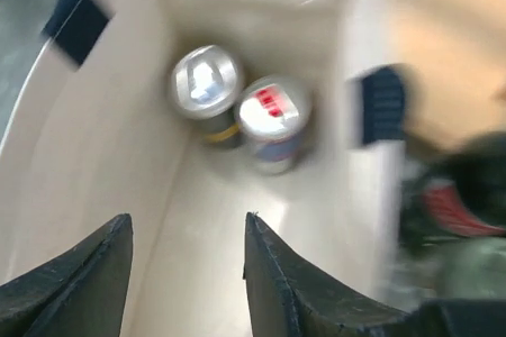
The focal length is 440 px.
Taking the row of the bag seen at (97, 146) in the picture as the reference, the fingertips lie below it.
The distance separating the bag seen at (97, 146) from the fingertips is 16.7 cm.
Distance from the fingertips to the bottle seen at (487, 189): 19.2 cm.
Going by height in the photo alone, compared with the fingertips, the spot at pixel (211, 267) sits lower.
